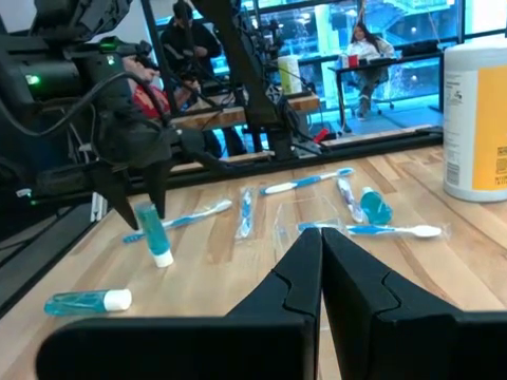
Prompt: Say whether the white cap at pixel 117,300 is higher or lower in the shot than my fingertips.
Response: lower

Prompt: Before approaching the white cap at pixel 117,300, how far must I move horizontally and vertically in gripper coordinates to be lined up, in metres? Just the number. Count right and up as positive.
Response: [-0.205, -0.195]

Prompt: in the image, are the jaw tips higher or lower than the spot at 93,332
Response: higher

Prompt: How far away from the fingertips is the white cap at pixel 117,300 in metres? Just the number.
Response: 0.355

